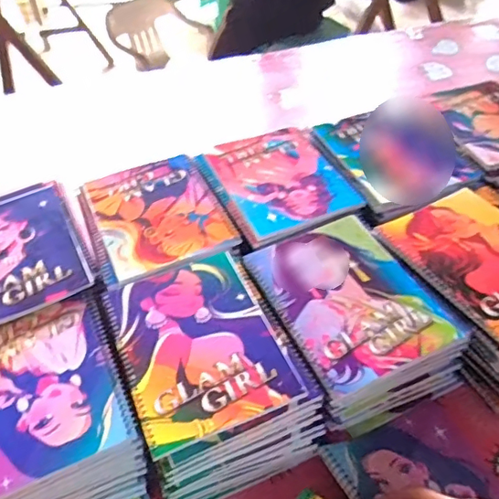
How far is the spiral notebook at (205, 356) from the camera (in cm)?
53.3
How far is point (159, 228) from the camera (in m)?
0.67
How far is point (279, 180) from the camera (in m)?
0.71
